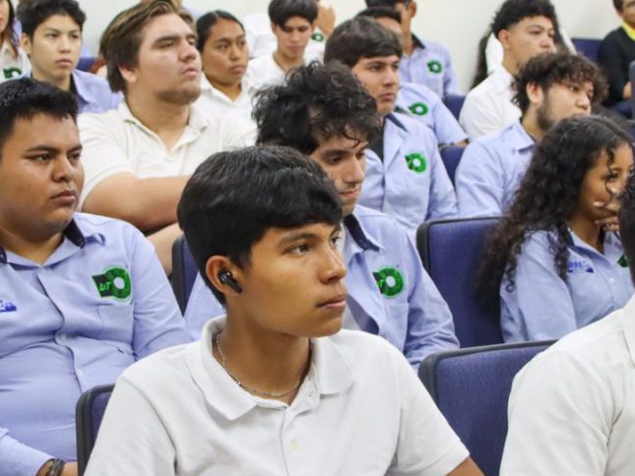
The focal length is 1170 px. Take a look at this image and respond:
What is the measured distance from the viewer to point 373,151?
10.7 feet

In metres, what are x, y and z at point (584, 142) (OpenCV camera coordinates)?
(0.58, -0.21, 2.53)

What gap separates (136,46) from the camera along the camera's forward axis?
3.21 meters

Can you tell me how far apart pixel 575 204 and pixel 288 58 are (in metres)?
2.83

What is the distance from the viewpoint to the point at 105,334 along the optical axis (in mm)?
2092

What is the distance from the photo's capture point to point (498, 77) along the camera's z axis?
480 centimetres

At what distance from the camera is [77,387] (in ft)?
6.56

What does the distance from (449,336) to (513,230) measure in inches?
11.9

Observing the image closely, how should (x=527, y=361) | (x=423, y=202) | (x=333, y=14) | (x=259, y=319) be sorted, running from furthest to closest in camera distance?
(x=333, y=14) > (x=423, y=202) > (x=527, y=361) > (x=259, y=319)

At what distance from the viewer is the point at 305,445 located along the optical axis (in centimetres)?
148

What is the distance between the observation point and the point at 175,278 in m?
2.35

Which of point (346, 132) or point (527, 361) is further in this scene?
point (346, 132)

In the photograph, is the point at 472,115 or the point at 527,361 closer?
the point at 527,361

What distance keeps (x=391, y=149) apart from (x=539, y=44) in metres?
1.85

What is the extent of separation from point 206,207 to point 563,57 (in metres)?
2.29

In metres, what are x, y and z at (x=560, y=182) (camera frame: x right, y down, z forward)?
(0.53, -0.12, 2.53)

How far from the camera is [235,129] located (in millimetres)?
3273

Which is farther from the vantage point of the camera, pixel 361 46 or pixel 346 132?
pixel 361 46

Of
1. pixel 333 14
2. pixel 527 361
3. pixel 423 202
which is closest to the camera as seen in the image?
pixel 527 361

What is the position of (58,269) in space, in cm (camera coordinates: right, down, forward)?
(-46, 6, 210)

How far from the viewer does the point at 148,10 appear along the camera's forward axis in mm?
3288

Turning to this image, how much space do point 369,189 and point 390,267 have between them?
0.93 m

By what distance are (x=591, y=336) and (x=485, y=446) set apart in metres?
0.24
